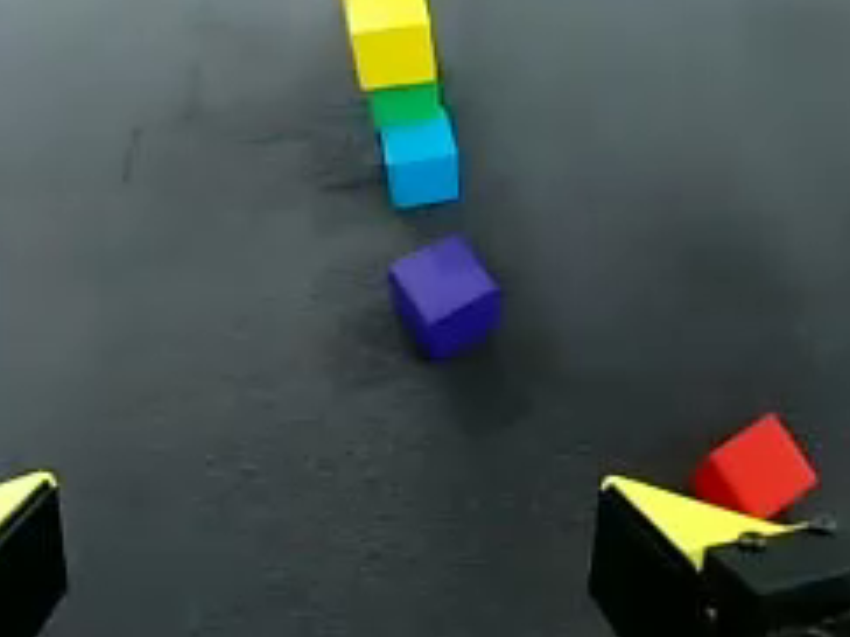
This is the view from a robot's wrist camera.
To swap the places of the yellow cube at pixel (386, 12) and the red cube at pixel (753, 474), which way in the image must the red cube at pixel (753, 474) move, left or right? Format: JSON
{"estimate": "left"}
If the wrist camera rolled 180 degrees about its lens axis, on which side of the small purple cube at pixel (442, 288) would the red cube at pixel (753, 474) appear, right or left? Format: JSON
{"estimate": "left"}
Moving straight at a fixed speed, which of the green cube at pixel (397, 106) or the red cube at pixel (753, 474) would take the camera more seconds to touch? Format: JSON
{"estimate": "the green cube"}
